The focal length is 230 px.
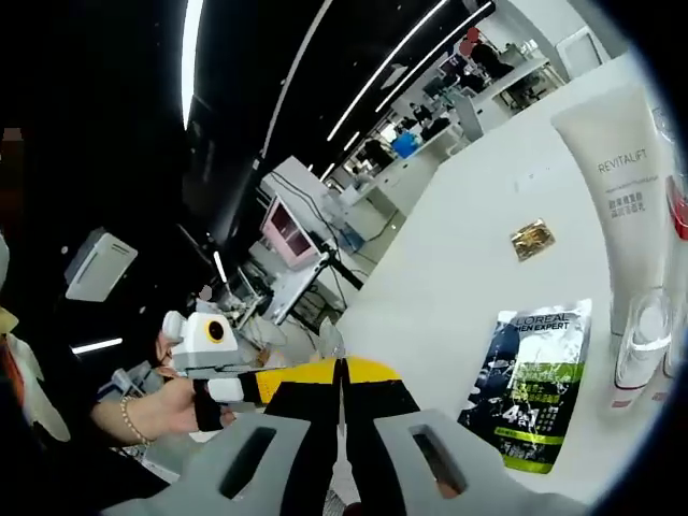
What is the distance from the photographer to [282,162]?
14.425 ft

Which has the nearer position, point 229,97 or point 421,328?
point 421,328

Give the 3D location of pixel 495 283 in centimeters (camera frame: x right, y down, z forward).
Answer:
(21.1, 3.3, 25.9)

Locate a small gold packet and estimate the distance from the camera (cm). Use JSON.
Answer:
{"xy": [532, 239], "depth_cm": 23.9}

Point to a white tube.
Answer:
(627, 203)

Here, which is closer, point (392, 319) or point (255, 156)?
point (392, 319)

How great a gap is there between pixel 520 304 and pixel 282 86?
3.54 m

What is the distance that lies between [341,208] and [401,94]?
3.38 metres

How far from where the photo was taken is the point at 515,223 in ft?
0.97

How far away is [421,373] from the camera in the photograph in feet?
0.83

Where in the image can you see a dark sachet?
(526,385)

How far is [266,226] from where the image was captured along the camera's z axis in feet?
2.86

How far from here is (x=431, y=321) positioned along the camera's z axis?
31.8cm

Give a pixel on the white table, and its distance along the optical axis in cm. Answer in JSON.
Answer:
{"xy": [461, 247], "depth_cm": 38.9}

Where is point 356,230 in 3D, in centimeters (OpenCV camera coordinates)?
(26.7, -49.0, 390.2)

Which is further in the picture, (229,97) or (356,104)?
(356,104)

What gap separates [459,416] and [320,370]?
0.18 m

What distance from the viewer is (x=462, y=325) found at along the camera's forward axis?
261mm

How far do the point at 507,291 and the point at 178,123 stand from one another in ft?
9.14

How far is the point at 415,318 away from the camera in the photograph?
35.7 cm

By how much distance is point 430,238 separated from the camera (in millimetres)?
533
